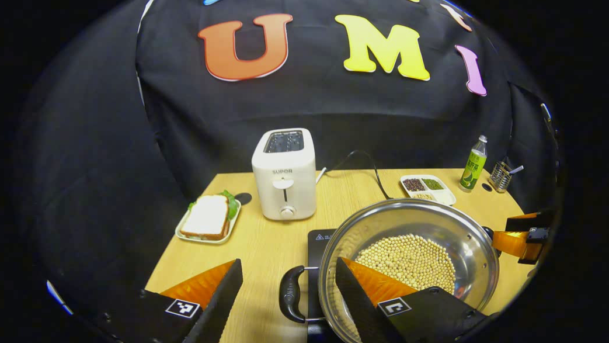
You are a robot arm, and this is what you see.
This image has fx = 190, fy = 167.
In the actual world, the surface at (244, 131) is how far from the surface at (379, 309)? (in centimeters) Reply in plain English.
From the surface at (244, 131) to the surface at (379, 309) it is 63.9 centimeters.
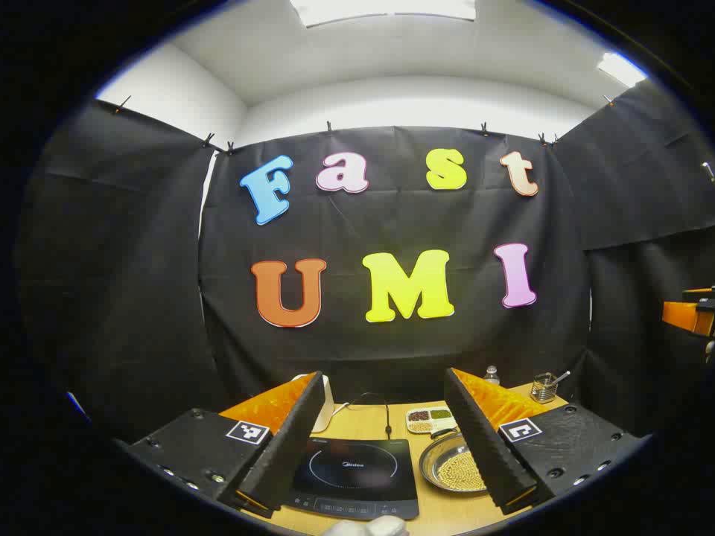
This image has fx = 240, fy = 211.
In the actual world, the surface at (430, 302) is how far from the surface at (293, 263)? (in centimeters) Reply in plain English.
From the surface at (430, 302) to the surface at (293, 263) it is 57.8 centimeters.
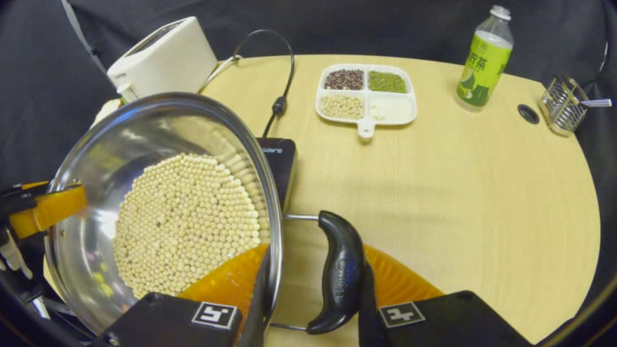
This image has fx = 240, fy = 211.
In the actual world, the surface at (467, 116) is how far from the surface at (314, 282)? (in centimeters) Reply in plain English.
From the surface at (467, 116) to the surface at (314, 282) it is 36.3 centimeters.
